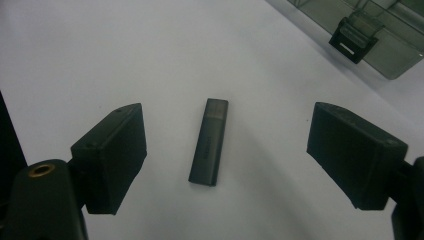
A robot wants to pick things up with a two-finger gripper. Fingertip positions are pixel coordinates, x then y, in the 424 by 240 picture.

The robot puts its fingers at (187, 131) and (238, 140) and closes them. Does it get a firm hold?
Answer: Yes

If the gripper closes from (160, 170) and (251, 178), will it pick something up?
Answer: Yes

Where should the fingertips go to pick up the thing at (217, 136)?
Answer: [[189, 124], [236, 150]]

